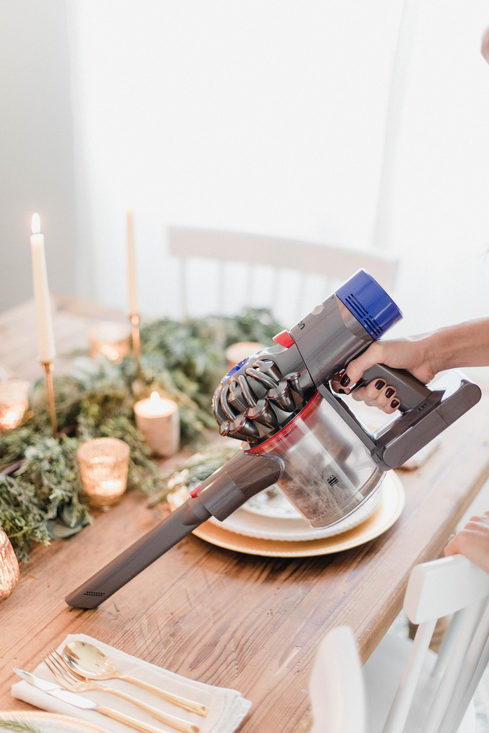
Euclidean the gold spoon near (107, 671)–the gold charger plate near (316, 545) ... 1.1 feet
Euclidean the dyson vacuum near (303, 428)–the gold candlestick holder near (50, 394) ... 1.5 feet
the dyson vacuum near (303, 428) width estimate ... 0.7 feet
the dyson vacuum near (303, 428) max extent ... 1.8 feet
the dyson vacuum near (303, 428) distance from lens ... 3.5 feet
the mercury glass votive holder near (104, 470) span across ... 0.2 feet
